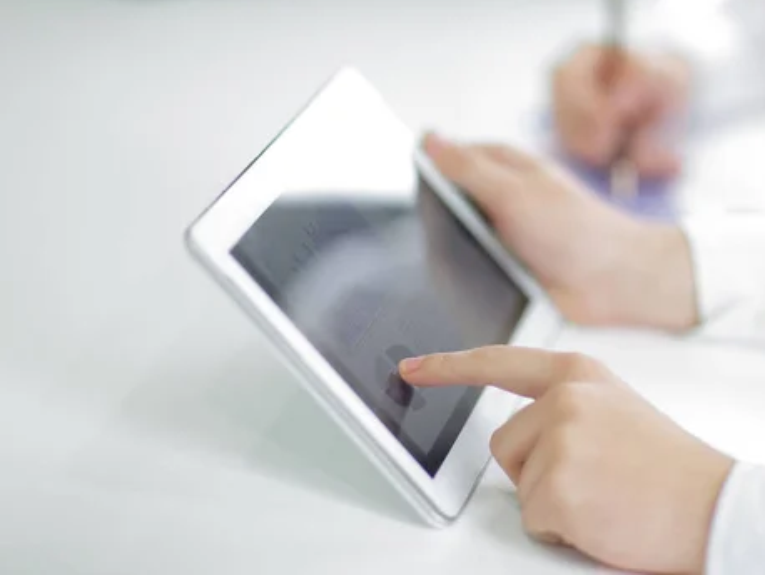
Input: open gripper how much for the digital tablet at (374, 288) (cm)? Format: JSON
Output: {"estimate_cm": 11.2}
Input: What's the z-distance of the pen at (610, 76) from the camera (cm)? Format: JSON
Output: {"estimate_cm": 101.4}
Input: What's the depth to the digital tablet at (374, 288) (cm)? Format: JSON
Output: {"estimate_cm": 73.9}
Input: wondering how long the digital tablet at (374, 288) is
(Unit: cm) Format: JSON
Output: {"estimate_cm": 18.6}
